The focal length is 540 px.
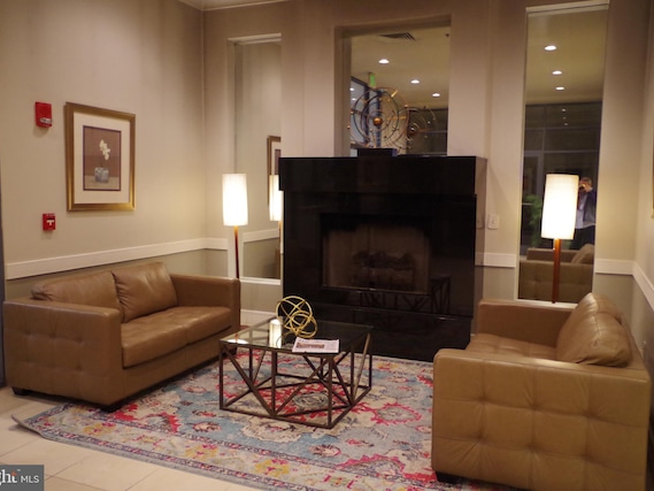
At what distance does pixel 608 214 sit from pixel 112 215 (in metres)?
3.87

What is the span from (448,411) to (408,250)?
217 cm

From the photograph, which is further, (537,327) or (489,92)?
(489,92)

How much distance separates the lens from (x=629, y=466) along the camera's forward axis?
218 cm

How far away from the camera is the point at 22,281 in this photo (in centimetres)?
370

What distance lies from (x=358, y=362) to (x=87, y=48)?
317 cm

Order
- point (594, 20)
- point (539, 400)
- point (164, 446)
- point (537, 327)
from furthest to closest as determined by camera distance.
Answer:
point (594, 20) → point (537, 327) → point (164, 446) → point (539, 400)

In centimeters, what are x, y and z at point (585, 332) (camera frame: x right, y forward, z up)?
(123, 255, -41)

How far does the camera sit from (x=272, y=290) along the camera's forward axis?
5.29 meters

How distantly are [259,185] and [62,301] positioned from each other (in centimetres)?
261

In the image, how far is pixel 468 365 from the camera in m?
2.38

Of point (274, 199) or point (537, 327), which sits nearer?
point (537, 327)

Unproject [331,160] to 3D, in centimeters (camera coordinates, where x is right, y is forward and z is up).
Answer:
(4, 441, 69)

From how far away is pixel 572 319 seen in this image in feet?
10.00

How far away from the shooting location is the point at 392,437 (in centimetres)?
297

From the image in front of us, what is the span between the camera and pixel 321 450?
2823 millimetres

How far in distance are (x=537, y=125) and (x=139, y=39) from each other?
4.15 metres

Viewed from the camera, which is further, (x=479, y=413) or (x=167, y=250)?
(x=167, y=250)

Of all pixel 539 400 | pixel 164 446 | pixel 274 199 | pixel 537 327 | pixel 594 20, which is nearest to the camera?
pixel 539 400

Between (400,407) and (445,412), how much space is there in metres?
0.99

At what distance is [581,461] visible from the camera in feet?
7.40

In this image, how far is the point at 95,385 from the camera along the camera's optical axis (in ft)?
10.6

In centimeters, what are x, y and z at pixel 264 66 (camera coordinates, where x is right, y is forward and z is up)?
(-65, 563, 187)
